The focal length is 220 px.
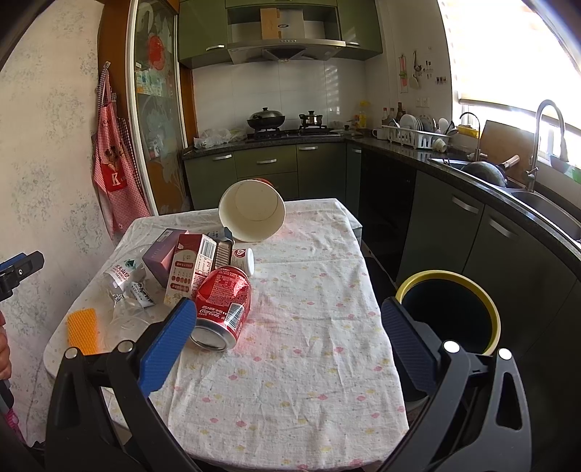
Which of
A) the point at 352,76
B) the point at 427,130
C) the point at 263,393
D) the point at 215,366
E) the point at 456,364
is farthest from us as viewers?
the point at 352,76

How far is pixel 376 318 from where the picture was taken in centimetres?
27.3

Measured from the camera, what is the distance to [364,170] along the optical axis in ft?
4.518

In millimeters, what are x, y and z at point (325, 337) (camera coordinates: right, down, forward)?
(46, 125, 260)

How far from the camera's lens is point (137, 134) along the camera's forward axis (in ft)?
2.775

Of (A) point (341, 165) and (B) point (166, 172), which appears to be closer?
(B) point (166, 172)

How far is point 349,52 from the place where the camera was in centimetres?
143.5

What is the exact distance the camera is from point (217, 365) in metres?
0.228

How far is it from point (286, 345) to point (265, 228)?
0.893 ft

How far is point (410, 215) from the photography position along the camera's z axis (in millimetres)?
950

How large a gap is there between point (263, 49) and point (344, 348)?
6.453ft

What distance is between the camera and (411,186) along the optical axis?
0.901m

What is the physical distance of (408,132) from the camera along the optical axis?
1137 millimetres

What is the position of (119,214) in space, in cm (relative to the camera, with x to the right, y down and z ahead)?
(-96.0, -13.4, 99.6)

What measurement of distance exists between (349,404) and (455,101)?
1.644 meters

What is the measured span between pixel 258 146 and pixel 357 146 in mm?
714

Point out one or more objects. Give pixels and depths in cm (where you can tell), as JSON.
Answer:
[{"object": "sink counter", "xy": [508, 182]}, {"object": "crushed red cola can", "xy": [222, 307], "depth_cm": 24.5}, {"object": "tipped paper bowl", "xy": [252, 211], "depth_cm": 47.3}]

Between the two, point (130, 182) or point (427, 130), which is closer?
point (130, 182)
